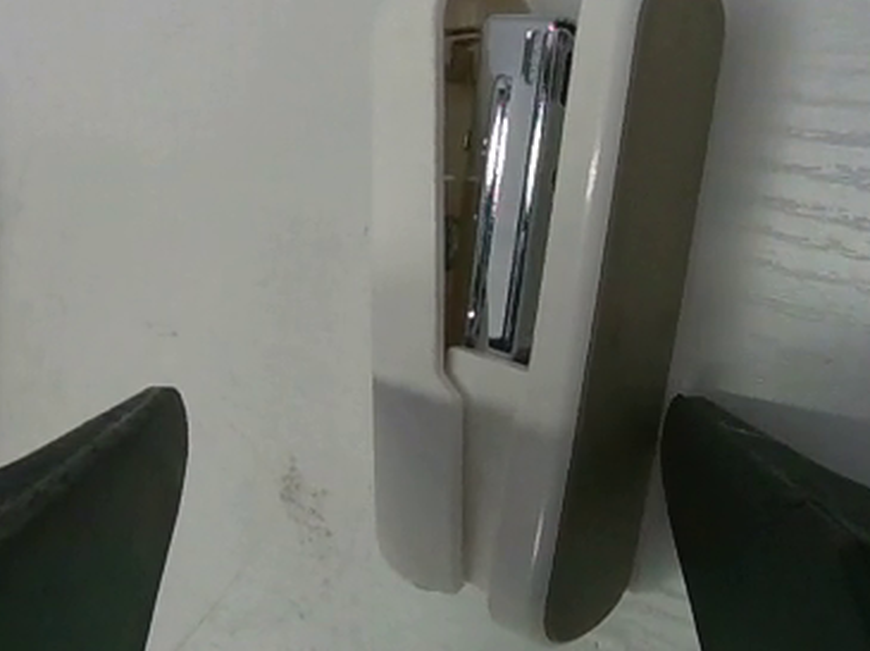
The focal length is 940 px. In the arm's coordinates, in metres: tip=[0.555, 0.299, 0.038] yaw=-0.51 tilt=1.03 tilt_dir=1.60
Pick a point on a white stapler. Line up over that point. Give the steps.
White stapler: pixel (544, 299)
Where the gripper would land: (424, 412)
Error right in the image ~ 0.023 m
Error up in the image ~ 0.019 m
Image right, in the arm's axes = (cos(yaw), sin(yaw)) = (cos(-0.51), sin(-0.51)) = (0.873, -0.488)
Image up, in the arm's axes = (-sin(yaw), cos(yaw)) = (0.488, 0.873)
Move = error right * image right + error up * image up = 0.023 * (0.873, -0.488) + 0.019 * (0.488, 0.873) = (0.029, 0.005) m
Target = tip + move = (0.555, 0.299) + (0.029, 0.005) = (0.584, 0.304) m
Length of the move = sqrt(0.029**2 + 0.005**2) = 0.029 m
Lined up to begin with (within 0.02 m)? 0.029 >= 0.02, so no
